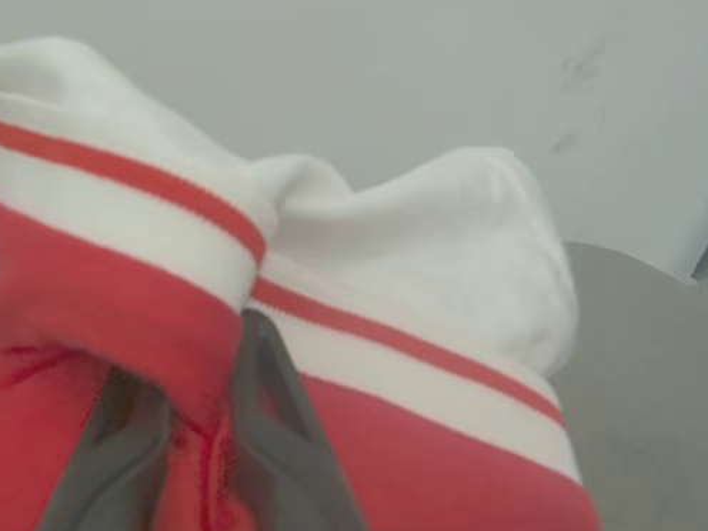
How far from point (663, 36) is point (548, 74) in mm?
164

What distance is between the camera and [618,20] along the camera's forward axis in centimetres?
75.9

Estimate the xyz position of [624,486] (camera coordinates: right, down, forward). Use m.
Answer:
(0.136, 0.113, 0.377)

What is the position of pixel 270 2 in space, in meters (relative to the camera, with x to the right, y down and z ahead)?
(-0.063, -0.196, 0.521)

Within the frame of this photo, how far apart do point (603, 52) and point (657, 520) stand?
543 mm

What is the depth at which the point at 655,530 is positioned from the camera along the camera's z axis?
1.170 ft

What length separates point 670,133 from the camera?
36.23 inches

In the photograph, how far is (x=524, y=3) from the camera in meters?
0.673

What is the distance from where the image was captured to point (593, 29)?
29.37 inches

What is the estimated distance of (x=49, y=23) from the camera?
434mm

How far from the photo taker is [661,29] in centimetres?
80.5

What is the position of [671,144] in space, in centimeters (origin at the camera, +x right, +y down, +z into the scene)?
(38.6, -14.9, 93.8)

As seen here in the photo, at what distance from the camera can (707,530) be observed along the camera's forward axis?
0.367m

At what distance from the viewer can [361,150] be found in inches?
25.60
